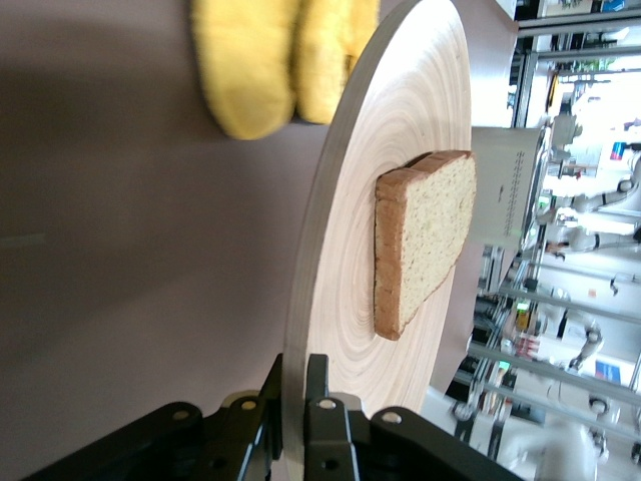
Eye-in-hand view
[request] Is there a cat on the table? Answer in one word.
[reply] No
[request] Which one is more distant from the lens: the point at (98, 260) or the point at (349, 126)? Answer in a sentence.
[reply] Ranking the point at (98, 260) and the point at (349, 126) by depth, the farther comes out as the point at (98, 260).
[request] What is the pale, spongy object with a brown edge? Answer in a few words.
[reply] A slice of bread.
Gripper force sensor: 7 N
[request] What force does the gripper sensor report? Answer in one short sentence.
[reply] The gripper force sensor reports 7 N.
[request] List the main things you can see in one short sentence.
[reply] I can see a slice of bread on a round wooden board, something yellow, a black gripper, a table and robot arms in the background.
